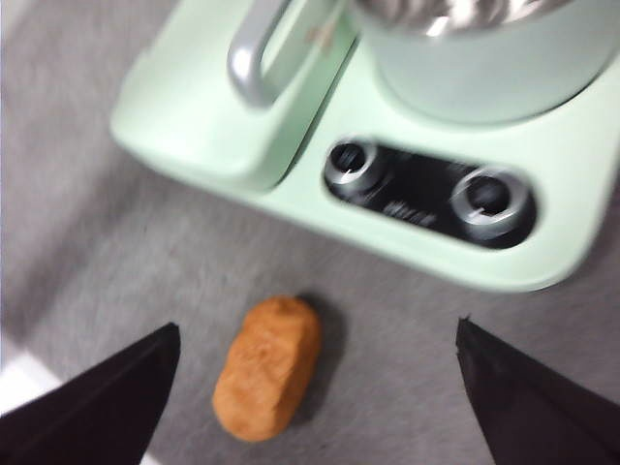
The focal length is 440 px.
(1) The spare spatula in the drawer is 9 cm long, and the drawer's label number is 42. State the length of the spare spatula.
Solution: 9 cm
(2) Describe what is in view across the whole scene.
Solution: A pale green appliance with a black control panel, two silver-rimmed knobs and a pot-like vessel sits on a grey surface. An oblong orange-brown lump that looks like a potato lies in front of it. Two dark gripper fingers reach in from the lower edges of the photo.
(3) For this image, determine the depth of the potato seen at (267, 369).
Solution: Roughly 0.272 meters.
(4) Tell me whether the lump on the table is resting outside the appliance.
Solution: Yes, it is resting on the table outside the appliance.
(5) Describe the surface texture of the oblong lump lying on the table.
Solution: Rough and slightly bumpy
